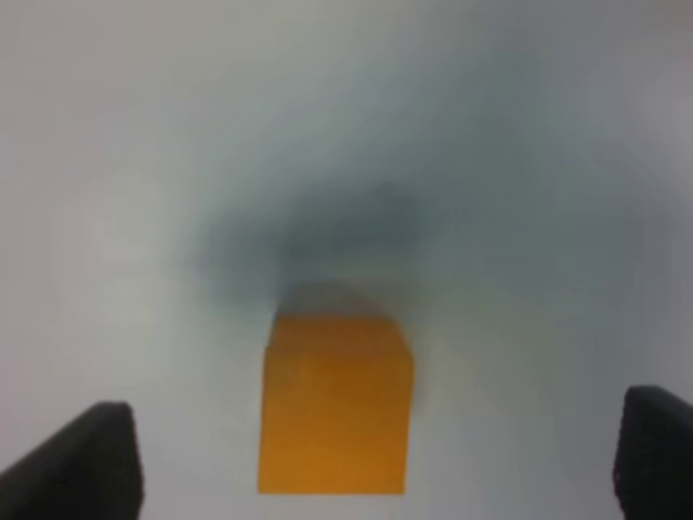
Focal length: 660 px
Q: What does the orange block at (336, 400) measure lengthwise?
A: 5.3 centimeters
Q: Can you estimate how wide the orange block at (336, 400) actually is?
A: 3.8 centimeters
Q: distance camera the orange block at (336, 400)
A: 17.0 centimeters
